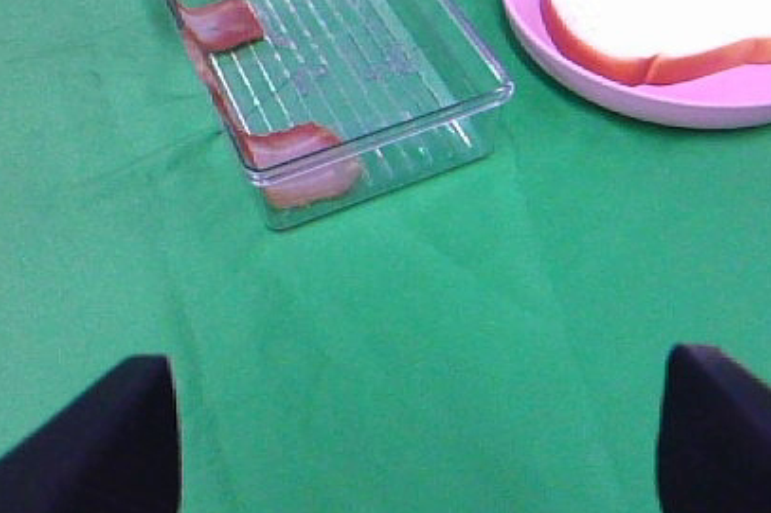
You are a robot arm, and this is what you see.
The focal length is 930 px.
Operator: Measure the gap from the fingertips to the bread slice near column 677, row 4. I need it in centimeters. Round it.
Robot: 43
